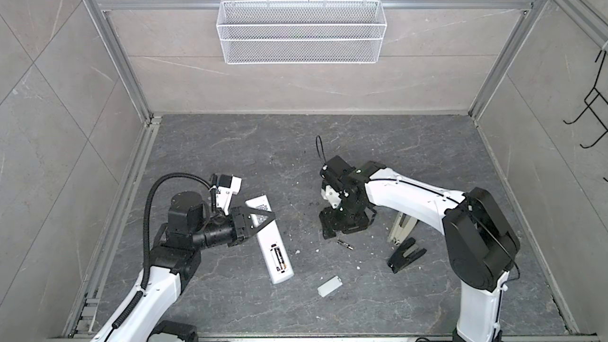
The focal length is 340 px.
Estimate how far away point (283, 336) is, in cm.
79.7
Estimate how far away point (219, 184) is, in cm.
73.6
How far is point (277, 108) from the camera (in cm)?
124.9
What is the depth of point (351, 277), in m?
0.869
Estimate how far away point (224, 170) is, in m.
1.083
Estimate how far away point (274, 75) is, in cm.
114.5
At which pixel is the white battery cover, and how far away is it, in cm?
(328, 287), 84.9 cm
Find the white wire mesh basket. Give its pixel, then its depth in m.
(268, 23), 0.935 m
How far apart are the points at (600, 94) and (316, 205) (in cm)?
71.7
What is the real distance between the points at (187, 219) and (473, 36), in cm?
95.7
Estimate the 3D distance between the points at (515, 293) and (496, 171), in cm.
41.6
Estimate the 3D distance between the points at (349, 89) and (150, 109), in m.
0.716
